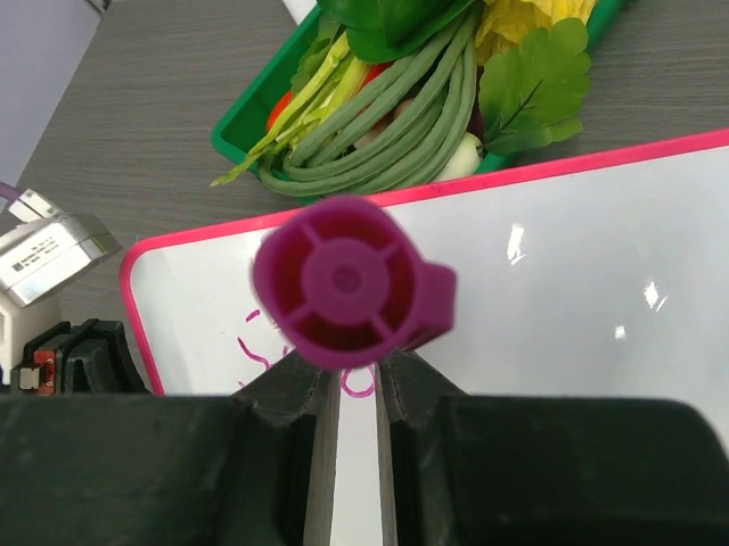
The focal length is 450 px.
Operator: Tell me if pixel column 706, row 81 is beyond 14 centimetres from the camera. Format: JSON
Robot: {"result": true}
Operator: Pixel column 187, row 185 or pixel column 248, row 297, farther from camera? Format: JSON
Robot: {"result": "pixel column 187, row 185"}
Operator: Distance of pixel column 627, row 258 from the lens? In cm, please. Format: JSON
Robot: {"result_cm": 17.2}
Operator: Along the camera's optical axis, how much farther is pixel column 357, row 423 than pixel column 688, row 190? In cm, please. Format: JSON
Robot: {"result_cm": 5.7}
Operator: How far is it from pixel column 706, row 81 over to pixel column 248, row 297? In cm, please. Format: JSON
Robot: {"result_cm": 38.3}
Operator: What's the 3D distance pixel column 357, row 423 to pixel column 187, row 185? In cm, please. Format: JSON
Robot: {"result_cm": 35.8}
